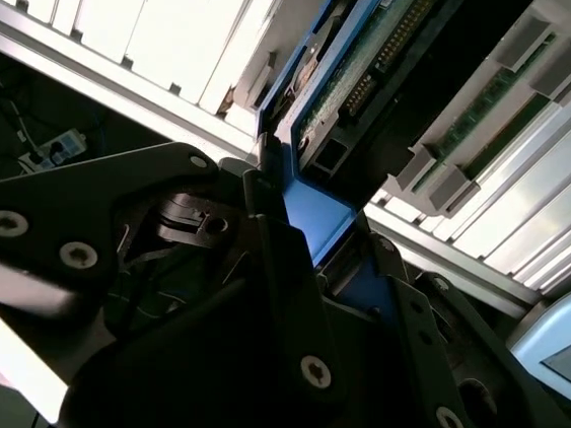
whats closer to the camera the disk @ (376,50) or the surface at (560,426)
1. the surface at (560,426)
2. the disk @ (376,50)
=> 1. the surface at (560,426)
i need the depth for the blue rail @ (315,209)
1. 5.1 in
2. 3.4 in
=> 1. 5.1 in
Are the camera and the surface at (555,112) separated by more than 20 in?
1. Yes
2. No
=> 2. No
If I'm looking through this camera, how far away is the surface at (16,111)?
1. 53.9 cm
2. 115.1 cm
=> 2. 115.1 cm
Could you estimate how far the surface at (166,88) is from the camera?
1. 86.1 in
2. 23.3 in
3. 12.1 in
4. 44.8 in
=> 3. 12.1 in
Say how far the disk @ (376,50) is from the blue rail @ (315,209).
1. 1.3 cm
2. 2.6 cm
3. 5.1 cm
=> 3. 5.1 cm
